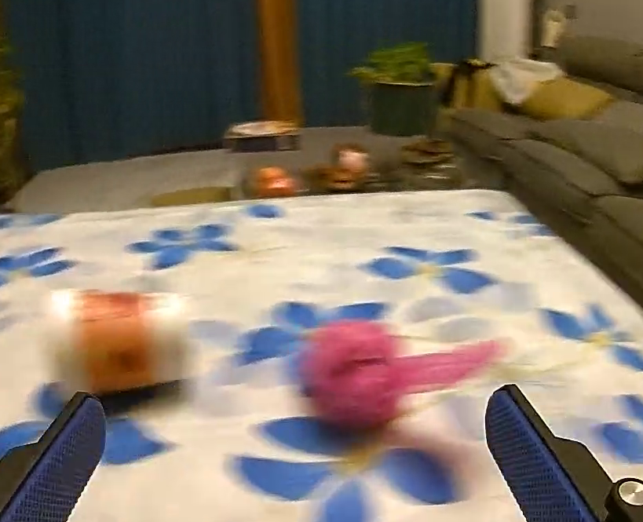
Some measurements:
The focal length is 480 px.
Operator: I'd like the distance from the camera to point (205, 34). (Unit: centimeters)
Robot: Point (205, 34) has a depth from the camera of 286.2 cm.
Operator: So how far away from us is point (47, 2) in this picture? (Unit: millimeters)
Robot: Point (47, 2) is at a depth of 2504 mm.
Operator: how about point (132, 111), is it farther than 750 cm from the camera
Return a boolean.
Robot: false
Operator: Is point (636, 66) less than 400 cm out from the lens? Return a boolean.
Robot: true
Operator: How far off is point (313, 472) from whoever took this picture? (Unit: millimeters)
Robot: The distance from the camera to point (313, 472) is 229 mm.
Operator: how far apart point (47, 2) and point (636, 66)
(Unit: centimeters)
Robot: The estimated distance from point (636, 66) to point (47, 2) is 357.2 cm.
